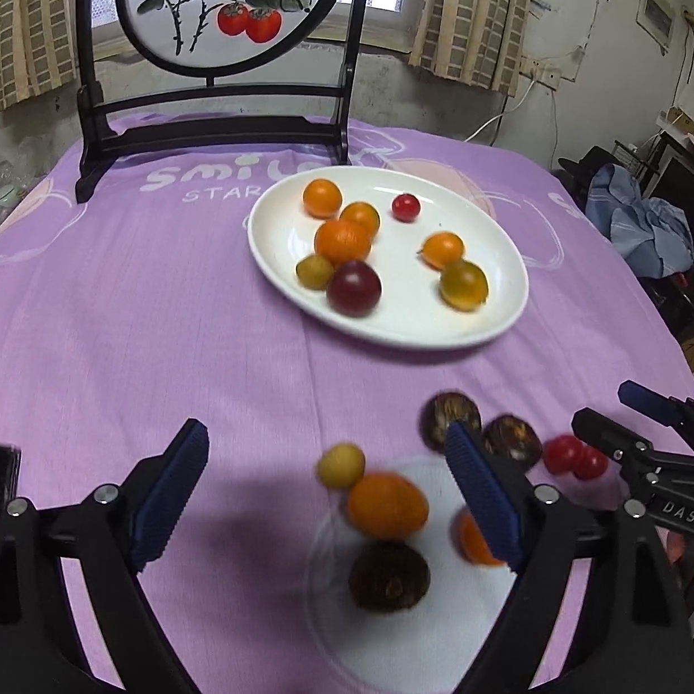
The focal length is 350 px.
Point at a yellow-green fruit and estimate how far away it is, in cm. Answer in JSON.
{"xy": [341, 467], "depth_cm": 17.5}
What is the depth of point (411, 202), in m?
0.33
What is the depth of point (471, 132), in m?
0.97
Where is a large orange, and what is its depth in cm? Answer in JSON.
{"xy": [341, 241], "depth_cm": 25.9}
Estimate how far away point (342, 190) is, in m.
0.36
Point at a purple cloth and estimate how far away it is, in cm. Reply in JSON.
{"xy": [101, 322], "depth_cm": 23.0}
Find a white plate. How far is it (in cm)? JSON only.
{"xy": [413, 317], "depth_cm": 26.4}
